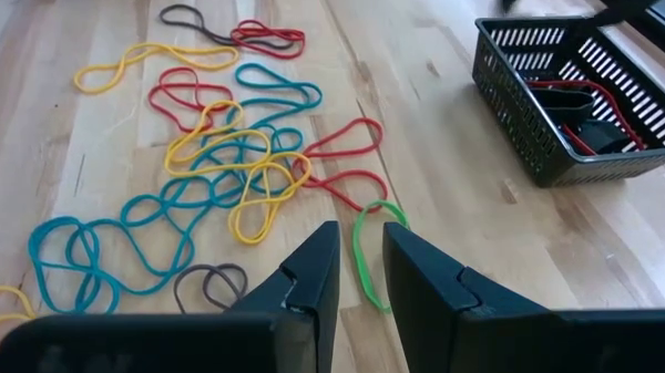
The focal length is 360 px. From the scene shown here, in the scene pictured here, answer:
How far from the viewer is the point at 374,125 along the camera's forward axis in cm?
29.2

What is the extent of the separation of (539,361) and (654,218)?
0.984 ft

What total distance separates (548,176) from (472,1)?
0.894 ft

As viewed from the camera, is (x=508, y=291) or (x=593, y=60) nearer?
(x=508, y=291)

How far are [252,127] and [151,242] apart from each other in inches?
4.33

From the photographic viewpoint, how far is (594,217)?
0.256m

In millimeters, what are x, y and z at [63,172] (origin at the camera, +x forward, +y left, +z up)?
(246, 183, 10)

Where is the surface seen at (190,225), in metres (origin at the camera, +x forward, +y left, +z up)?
(0.228, 0.090, -0.024)

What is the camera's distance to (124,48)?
1.066 feet

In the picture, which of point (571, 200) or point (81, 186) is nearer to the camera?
point (81, 186)

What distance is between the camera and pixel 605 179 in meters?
0.268

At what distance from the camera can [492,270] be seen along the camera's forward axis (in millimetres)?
228

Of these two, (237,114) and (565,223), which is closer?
(565,223)

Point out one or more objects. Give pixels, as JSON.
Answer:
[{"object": "green band", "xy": [365, 242]}]

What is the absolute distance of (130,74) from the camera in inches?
12.06

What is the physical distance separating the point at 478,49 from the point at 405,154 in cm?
11.9

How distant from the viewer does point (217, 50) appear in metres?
0.333

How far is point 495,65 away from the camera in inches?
11.18
